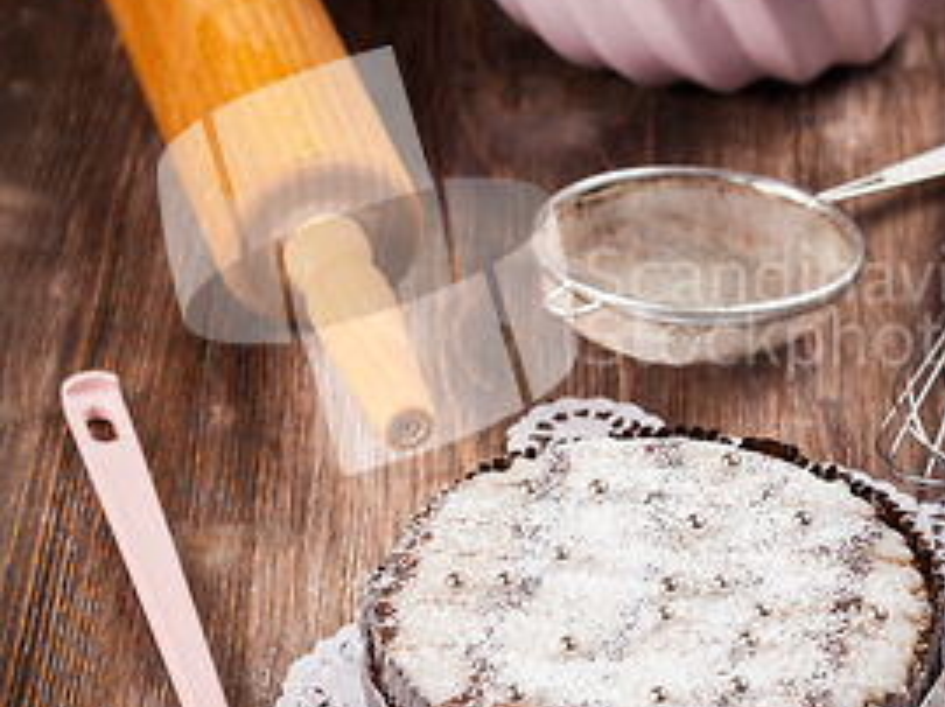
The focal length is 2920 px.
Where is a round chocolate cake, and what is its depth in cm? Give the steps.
Location: (652, 631)
Endpoints: (365, 638), (939, 617)
Size in pixels = sqrt((939 - 365)**2 + (638 - 617)**2) = 574 px
Real size ~ 15.2 cm
Depth = focal length * real size / size in pixels = 2920 * 15.2 / 574 = 77.3 cm
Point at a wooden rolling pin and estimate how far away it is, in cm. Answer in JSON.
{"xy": [250, 78], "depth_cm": 97.2}
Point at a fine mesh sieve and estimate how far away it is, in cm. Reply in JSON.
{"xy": [708, 253], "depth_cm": 96.7}
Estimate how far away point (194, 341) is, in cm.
93.8
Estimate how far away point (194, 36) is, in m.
0.991
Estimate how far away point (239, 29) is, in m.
0.989
